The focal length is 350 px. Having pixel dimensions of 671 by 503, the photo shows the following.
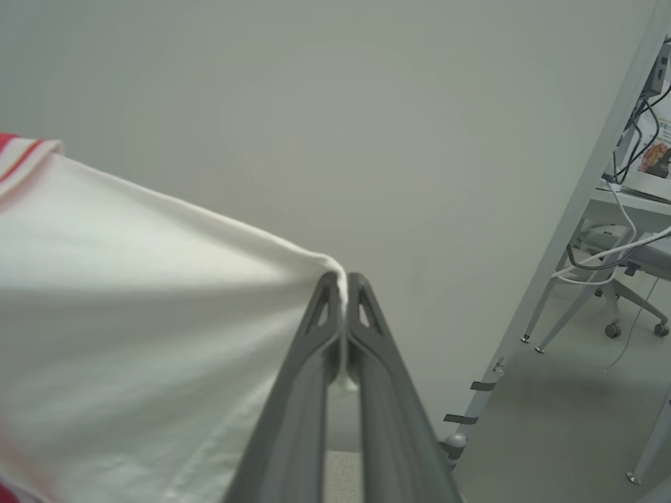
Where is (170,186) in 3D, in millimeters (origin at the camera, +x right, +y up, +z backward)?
(-234, 92, -482)

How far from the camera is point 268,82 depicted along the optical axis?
0.427 m

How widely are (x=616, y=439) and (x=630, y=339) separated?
862mm

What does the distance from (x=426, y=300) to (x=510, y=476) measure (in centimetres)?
76.4

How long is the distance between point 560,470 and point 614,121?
1.027 meters

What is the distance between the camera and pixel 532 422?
114.3cm

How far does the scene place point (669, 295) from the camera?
232.1 centimetres

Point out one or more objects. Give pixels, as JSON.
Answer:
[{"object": "office chair", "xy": [633, 262]}]

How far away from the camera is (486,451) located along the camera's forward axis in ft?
3.326

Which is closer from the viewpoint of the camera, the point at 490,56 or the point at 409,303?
the point at 490,56

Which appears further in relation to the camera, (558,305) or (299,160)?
(558,305)

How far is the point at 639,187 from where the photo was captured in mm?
595

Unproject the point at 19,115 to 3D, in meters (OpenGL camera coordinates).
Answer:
(-0.428, 0.185, -0.443)

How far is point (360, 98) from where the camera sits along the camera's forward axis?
1.420 ft

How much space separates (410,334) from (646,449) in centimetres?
85.5

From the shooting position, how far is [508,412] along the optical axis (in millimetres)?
1172

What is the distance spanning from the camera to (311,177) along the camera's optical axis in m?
0.475

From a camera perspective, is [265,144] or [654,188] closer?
[265,144]
